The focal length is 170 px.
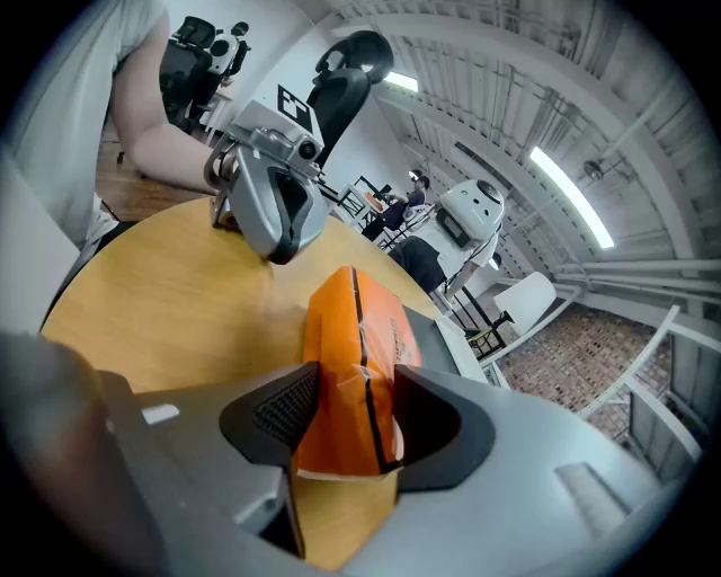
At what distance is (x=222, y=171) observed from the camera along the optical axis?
10.8cm

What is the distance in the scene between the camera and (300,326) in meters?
0.152

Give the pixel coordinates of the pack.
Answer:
(355, 338)

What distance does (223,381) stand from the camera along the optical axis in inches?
3.02

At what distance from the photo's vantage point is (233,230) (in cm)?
14.9

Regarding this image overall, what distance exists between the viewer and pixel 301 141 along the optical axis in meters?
0.126

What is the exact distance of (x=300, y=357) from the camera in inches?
5.09
